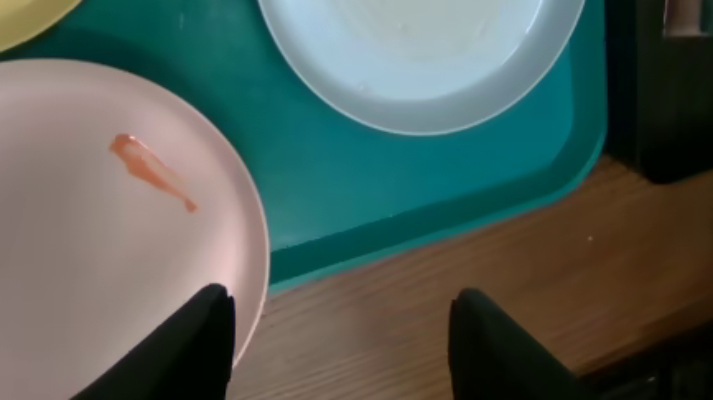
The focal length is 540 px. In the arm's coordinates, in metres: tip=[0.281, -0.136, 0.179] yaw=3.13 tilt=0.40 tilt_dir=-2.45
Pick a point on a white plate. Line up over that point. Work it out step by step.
White plate: at (415, 40)
Going straight down, the gripper lands at: (228, 118)
Offset right in the picture ≈ 0.099 m
Offset up in the picture ≈ 0.039 m
Picture right, in the arm's axes = (cos(yaw), sin(yaw)) = (cos(3.13), sin(3.13)) = (-1.000, 0.012)
Picture up, in the arm's axes = (-sin(yaw), cos(yaw)) = (-0.012, -1.000)
Move = offset right × picture right + offset up × picture up = 0.099 × (-1.000, 0.012) + 0.039 × (-0.012, -1.000) = (-0.099, -0.038) m
New position = tip + move = (0.281, -0.136) + (-0.099, -0.038) = (0.182, -0.174) m
Distance to move = √((-0.099)² + (-0.038)²) = 0.106 m
Already lined up (within 0.02 m)? 0.106 ≥ 0.02, so no
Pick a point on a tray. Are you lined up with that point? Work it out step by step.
Tray: at (371, 193)
Going straight down, the gripper lands at: (228, 118)
Offset right in the picture ≈ 0.078 m
Offset up in the picture ≈ -0.047 m
Picture right, in the arm's axes = (cos(yaw), sin(yaw)) = (cos(3.13), sin(3.13)) = (-1.000, 0.012)
Picture up, in the arm's axes = (-sin(yaw), cos(yaw)) = (-0.012, -1.000)
Move = offset right × picture right + offset up × picture up = 0.078 × (-1.000, 0.012) + (-0.047) × (-0.012, -1.000) = (-0.077, 0.048) m
New position = tip + move = (0.281, -0.136) + (-0.077, 0.048) = (0.204, -0.088) m
Distance to move = √((-0.077)² + 0.048²) = 0.091 m
Lined up (within 0.02 m)? 0.091 ≥ 0.02, so no
